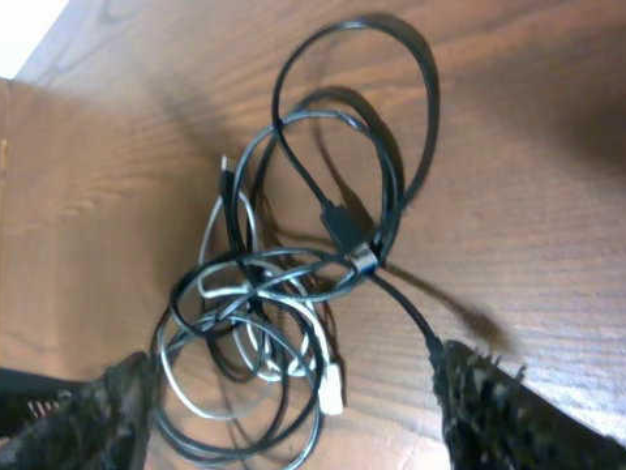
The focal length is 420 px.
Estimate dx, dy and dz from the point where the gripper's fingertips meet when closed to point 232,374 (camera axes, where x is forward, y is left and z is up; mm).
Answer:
(218, 53, -69)

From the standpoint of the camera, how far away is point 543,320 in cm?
18.0

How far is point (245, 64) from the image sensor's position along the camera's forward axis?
1.059ft

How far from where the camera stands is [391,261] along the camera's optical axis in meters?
0.229

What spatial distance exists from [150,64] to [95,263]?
0.242 m

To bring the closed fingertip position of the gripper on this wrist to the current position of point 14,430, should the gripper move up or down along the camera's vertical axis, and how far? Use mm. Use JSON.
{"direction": "down", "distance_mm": 86}

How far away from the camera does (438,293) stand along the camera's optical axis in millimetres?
211

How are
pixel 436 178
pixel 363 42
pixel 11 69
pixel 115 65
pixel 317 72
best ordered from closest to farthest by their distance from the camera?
pixel 436 178 → pixel 363 42 → pixel 317 72 → pixel 115 65 → pixel 11 69

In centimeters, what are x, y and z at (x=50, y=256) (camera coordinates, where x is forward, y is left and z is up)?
(61.5, 40.0, -3.3)

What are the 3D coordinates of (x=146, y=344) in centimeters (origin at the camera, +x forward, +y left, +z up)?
(40.3, 16.3, -10.6)

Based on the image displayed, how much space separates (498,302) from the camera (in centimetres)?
19.2

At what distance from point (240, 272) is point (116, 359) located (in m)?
0.238

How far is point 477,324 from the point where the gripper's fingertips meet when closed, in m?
0.132

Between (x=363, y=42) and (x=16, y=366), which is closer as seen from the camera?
(x=363, y=42)

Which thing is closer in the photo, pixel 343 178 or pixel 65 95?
pixel 343 178

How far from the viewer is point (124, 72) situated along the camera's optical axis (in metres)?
0.475

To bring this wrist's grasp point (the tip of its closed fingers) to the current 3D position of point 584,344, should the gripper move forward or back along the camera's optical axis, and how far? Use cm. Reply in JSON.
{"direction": "forward", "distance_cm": 7.6}

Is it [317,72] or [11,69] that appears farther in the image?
[11,69]

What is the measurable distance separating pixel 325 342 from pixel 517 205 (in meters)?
0.128

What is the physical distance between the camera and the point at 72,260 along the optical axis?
55.1 centimetres

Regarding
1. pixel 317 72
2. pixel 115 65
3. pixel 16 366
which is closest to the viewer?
pixel 317 72

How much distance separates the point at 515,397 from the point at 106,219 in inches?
19.71

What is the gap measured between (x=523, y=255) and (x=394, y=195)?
69 mm

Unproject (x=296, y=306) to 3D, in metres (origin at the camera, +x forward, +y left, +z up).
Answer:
(0.261, 0.010, -0.044)

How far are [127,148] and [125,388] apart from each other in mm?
438

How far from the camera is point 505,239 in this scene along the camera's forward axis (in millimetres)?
192

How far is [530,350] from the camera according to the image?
0.183 metres
